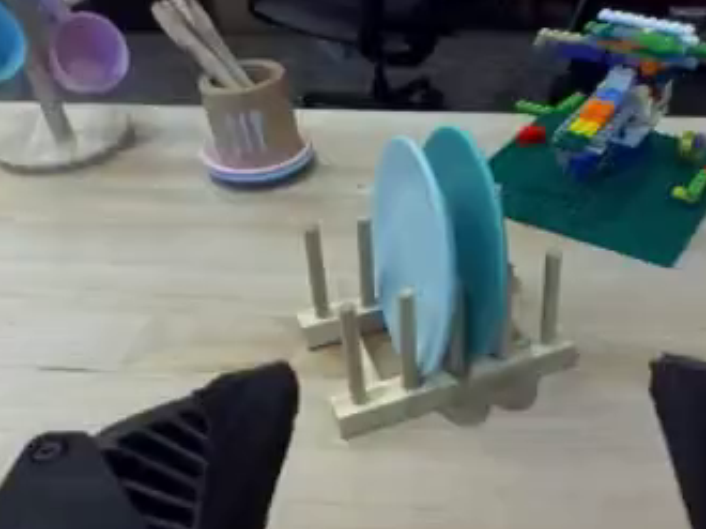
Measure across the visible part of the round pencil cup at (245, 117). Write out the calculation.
Physical span ~ 5.7 cm
Endpoints: (210, 129), (292, 103)
Apparent span = sqrt((292 - 210)**2 + (129 - 103)**2) = 86 px
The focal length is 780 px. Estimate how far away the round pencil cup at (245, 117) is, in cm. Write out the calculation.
Depth = focal length * physical span / apparent span = 780 * 5.7 / 86 = 51.7 cm
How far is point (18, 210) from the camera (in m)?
0.530
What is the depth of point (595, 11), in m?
1.339
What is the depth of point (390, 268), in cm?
39.7
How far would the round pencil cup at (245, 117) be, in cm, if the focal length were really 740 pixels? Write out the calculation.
Depth = focal length * physical span / apparent span = 740 * 5.7 / 86 = 49.0 cm
